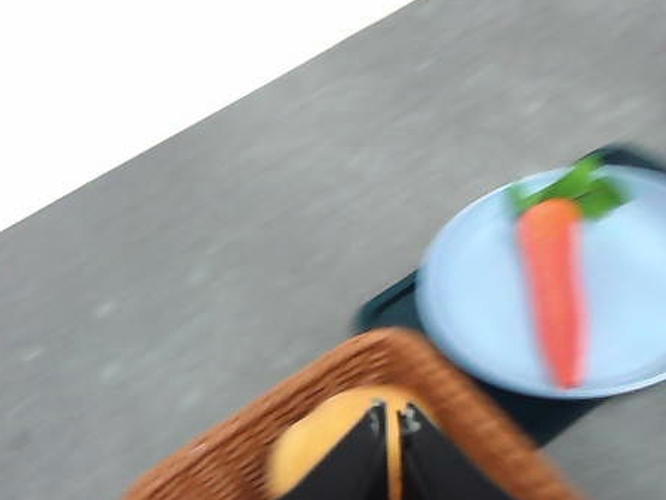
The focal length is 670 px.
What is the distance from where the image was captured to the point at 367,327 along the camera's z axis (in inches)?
19.04

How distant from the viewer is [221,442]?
38.2 cm

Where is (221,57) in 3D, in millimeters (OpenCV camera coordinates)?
(-113, -199, 725)

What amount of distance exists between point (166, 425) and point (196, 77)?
388 millimetres

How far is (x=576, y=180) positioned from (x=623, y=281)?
0.291 feet

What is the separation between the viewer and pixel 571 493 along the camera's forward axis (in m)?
0.296

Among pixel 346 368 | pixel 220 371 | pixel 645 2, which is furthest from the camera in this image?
pixel 645 2

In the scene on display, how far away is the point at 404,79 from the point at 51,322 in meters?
0.414

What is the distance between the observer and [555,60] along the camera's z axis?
2.165 feet

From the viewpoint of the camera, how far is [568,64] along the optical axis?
65.0 centimetres

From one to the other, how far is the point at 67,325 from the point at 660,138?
0.516 m

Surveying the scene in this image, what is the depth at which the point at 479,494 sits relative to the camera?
0.090 m

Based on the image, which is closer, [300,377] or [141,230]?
[300,377]

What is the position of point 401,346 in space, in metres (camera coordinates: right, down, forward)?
(0.039, 0.056, 0.386)

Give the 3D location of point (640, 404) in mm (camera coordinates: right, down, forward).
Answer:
(181, 91, 381)

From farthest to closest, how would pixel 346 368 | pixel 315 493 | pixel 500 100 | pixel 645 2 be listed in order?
pixel 645 2
pixel 500 100
pixel 346 368
pixel 315 493

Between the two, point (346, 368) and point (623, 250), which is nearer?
point (346, 368)

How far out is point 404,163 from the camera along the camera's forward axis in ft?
2.009

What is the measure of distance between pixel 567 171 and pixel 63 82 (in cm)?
46.5

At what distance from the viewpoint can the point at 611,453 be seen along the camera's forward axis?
365 mm

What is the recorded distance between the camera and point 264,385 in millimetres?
476

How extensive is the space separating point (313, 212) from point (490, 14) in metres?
0.343

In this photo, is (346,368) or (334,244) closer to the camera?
(346,368)
